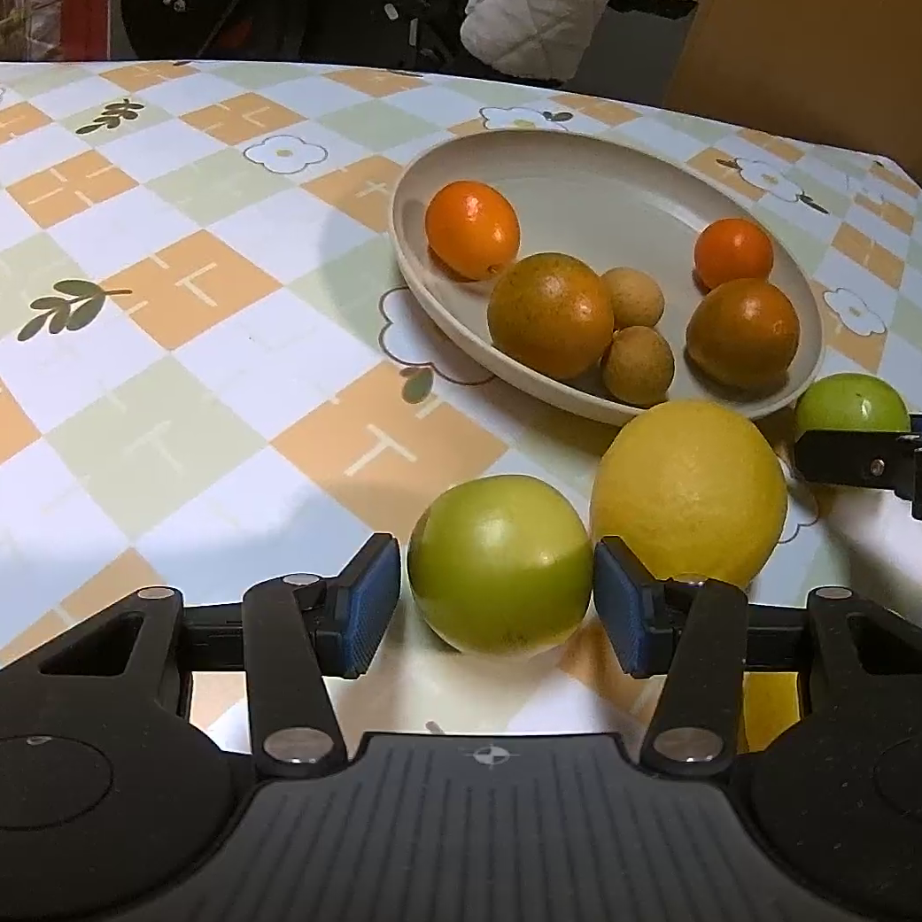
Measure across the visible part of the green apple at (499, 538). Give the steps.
Actual size ≈ 4.2 cm
Edges: (499, 476), (499, 655)
Apparent size = 655 - 476 = 179 px
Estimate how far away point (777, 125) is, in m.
0.635
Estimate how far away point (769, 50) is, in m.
0.580
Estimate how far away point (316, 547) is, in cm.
18.5
